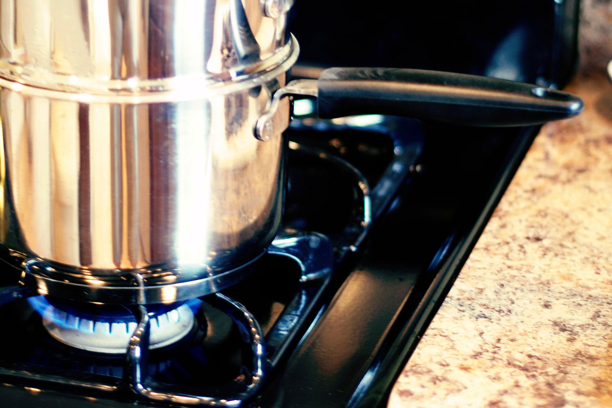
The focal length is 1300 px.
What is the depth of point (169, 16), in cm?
59.8
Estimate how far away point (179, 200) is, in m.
0.631
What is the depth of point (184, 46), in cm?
60.9
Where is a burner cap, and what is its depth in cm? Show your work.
Position in the image: (112, 326)
Endpoints: (43, 323), (193, 326)
Size in pixels = √((193 − 43)² + (326 − 323)²) = 150 px
Real size ≈ 7.8 cm
Distance = focal length × real size / size in pixels = 1300 × 7.8 / 150 = 67.6 cm
